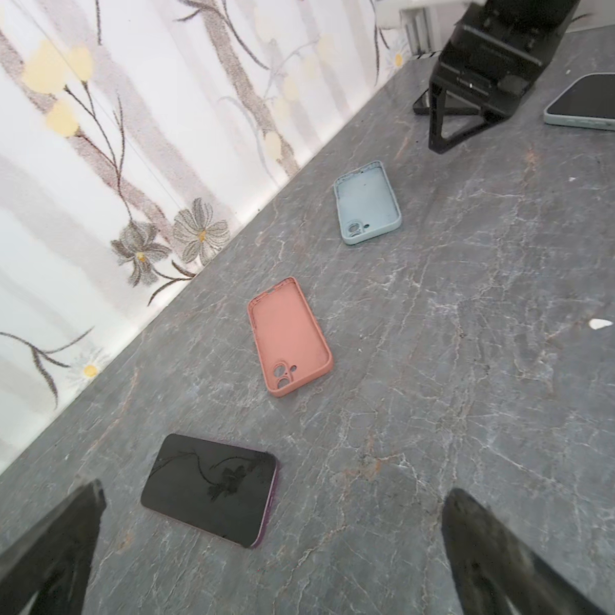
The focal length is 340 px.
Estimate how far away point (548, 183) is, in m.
0.352
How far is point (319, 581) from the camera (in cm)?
24.6
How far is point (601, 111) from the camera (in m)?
0.361
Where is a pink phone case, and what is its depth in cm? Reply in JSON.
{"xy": [294, 353], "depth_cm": 37.8}
